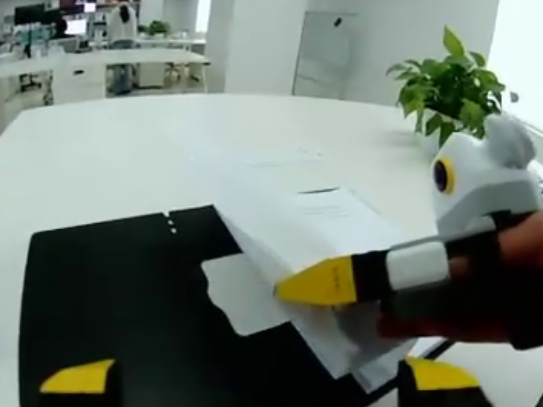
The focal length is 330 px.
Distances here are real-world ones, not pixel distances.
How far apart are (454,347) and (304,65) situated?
371.1cm

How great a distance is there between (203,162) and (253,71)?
8.450 feet

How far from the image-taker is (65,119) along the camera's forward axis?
0.721 m

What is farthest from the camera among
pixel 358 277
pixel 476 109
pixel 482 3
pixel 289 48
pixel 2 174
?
pixel 289 48

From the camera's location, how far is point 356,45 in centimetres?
296.7

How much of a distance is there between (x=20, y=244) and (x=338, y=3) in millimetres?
3657

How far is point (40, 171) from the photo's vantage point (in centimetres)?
46.4

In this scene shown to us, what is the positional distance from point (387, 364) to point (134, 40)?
184.67 inches

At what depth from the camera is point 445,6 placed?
2.081 meters

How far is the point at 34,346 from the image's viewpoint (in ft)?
0.668

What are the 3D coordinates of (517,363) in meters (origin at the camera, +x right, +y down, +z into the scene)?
(0.285, 0.177, 0.255)

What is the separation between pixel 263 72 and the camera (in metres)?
2.930

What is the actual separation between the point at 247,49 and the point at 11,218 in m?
2.768

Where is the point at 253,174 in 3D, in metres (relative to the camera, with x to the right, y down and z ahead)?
(-0.030, -0.050, 0.551)

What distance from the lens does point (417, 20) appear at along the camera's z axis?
2340mm

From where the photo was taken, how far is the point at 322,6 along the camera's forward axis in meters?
3.188

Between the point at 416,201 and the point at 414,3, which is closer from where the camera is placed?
the point at 416,201

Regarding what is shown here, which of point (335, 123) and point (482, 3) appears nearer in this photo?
point (335, 123)

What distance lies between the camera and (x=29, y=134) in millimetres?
612

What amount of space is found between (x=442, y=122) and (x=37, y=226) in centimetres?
93.4

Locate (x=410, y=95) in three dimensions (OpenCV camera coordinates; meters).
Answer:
(0.428, -0.333, 0.893)

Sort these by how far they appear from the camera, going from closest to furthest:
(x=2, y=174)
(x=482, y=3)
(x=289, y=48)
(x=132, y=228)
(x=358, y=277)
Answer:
(x=358, y=277) → (x=132, y=228) → (x=2, y=174) → (x=482, y=3) → (x=289, y=48)

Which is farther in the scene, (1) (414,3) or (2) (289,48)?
(2) (289,48)
